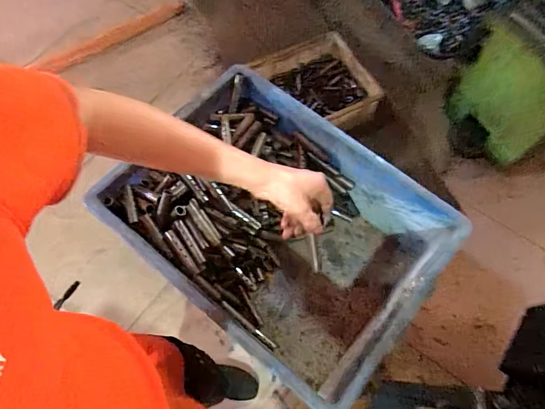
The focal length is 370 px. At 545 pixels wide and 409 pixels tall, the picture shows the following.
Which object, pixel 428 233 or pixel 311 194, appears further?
pixel 428 233

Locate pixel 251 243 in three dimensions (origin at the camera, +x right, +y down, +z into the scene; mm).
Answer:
(-38, 69, 648)

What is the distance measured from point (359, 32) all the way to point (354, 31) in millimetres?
34

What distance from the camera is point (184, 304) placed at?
4.251 feet

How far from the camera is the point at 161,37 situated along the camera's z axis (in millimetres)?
1908

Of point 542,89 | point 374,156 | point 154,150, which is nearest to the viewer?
point 154,150

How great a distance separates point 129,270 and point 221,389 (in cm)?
54.1

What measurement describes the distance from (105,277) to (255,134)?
3.255 feet

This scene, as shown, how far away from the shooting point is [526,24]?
1.197 m

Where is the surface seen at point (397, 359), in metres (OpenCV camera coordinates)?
(0.446, 0.550, 1.281)

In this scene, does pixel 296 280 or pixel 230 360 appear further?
pixel 230 360

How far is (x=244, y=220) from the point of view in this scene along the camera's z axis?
0.606m

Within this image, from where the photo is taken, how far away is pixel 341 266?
0.687 m

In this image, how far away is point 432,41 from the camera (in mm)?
1365

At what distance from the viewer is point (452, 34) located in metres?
1.410

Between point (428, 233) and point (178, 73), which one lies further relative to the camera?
point (178, 73)

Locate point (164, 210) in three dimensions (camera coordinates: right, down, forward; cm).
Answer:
(-16.6, 1.0, 57.0)

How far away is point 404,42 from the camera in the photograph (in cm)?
163.0

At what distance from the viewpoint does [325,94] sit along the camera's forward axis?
4.713 feet

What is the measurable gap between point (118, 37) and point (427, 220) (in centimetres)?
189.6

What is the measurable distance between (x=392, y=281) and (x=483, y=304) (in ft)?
2.778

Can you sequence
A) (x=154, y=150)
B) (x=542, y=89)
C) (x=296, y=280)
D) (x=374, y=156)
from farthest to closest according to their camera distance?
(x=542, y=89) > (x=296, y=280) > (x=374, y=156) > (x=154, y=150)

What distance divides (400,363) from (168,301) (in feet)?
2.807
